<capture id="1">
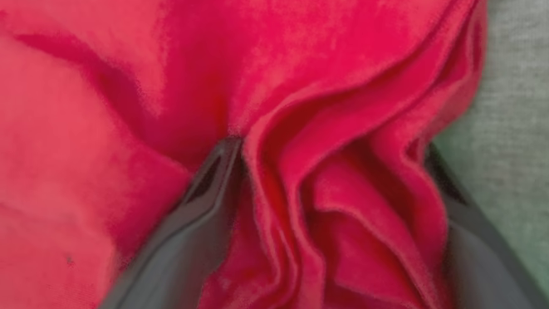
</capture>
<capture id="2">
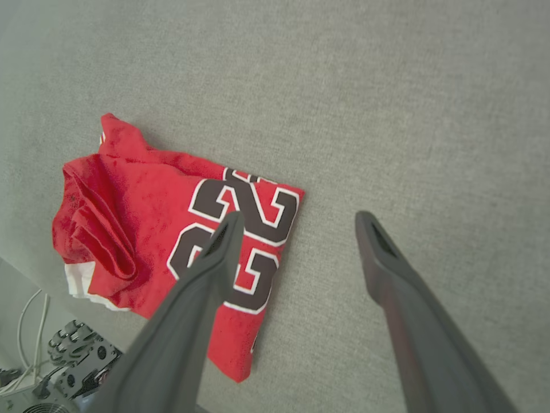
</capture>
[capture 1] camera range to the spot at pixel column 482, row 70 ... 78 mm.
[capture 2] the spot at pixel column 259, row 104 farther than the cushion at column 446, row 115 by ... 57 mm.
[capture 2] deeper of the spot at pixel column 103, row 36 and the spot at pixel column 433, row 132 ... The spot at pixel column 103, row 36.
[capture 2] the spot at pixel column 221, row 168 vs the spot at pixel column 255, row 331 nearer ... The spot at pixel column 255, row 331.
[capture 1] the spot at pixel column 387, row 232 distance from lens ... 81 mm.
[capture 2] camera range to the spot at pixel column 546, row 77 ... 168 mm.
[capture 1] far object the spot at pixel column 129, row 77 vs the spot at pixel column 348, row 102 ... The spot at pixel column 129, row 77.
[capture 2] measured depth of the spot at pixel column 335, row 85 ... 221 mm.
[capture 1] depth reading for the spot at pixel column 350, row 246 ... 89 mm.
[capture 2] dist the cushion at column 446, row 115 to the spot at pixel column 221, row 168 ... 176 mm.
